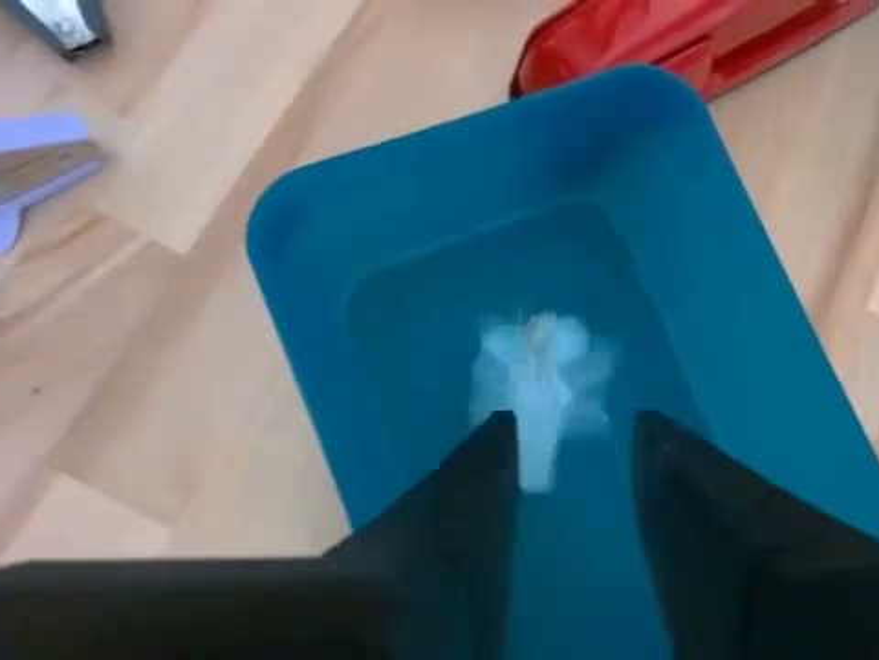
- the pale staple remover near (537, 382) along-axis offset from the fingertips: 9 cm
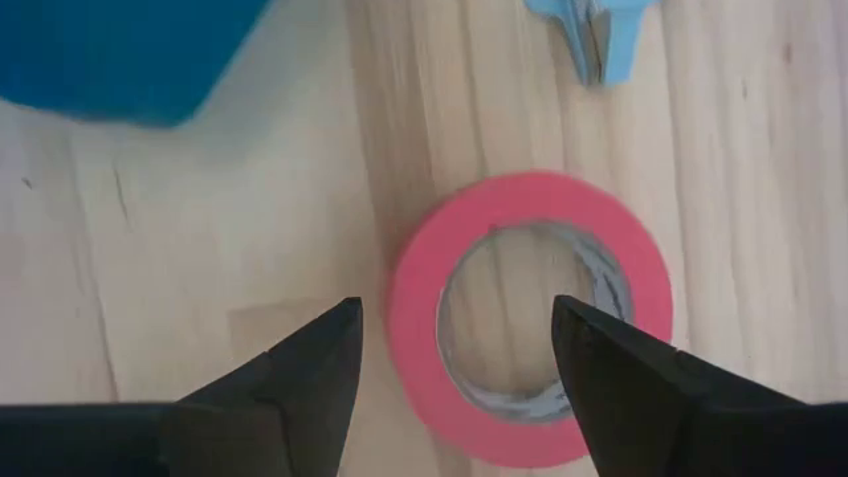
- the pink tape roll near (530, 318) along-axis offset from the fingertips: 7 cm
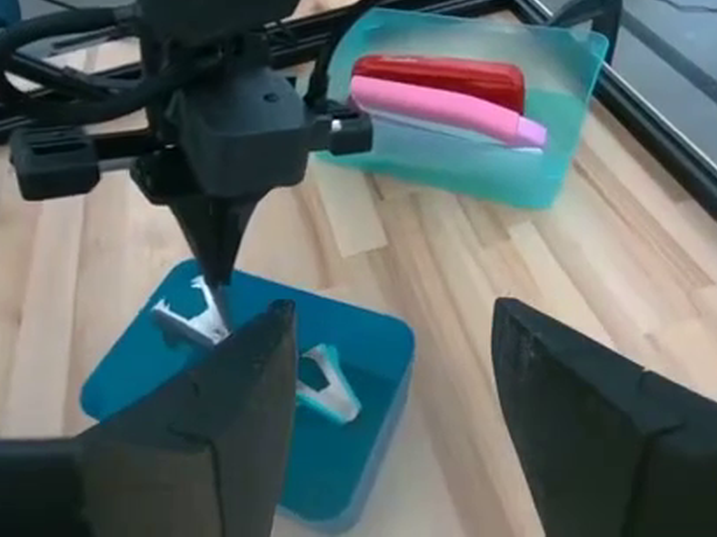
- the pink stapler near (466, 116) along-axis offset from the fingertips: 38 cm
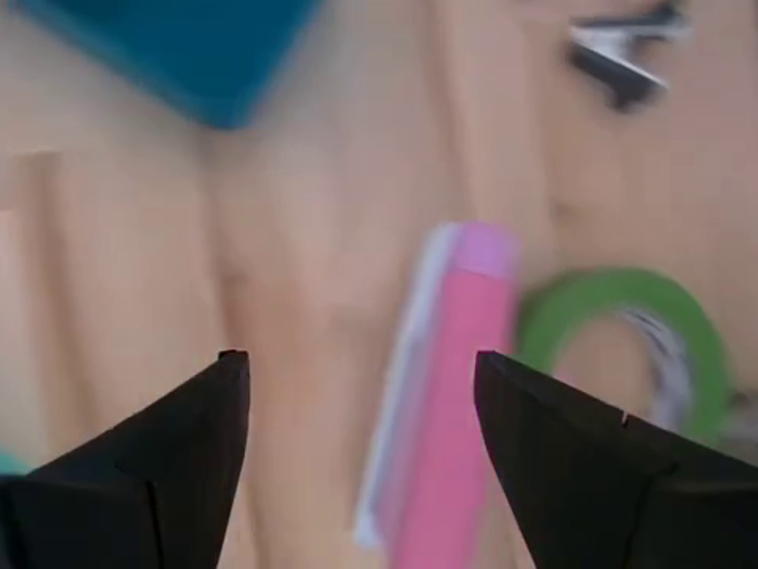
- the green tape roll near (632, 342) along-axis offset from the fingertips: 17 cm
